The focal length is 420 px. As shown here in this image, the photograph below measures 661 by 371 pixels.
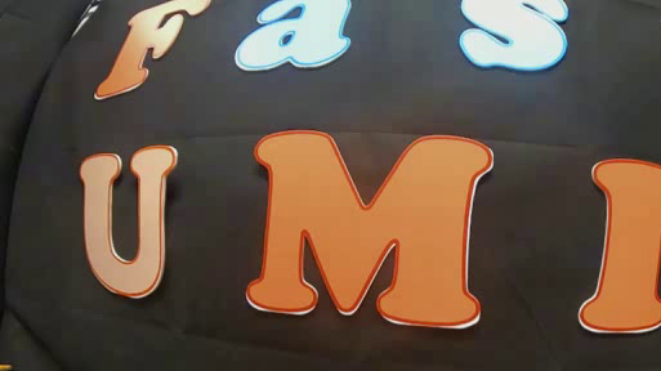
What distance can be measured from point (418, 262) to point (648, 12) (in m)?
0.699

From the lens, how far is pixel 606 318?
0.472 m

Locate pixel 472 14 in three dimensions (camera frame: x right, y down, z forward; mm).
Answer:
(215, -344, 628)

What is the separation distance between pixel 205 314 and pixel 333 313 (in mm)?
231

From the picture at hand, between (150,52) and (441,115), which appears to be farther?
(150,52)

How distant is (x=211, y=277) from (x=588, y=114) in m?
0.663

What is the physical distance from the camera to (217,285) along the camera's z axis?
642mm

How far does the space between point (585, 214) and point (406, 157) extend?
0.277m

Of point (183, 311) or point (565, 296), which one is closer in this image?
point (565, 296)

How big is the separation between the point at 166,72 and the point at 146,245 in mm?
378

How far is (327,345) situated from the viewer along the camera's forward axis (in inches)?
22.84

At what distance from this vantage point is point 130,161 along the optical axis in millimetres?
733

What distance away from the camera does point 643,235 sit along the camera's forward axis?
1.568 ft

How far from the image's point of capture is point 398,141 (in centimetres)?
59.9

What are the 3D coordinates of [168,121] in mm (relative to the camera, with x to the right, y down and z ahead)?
(-307, -145, 728)

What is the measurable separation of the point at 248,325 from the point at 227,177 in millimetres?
268

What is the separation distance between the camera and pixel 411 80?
0.619 meters

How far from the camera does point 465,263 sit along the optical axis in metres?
0.537

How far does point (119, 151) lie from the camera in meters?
0.750

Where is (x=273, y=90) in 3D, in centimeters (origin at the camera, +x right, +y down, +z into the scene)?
(-10.0, -18.1, 67.6)
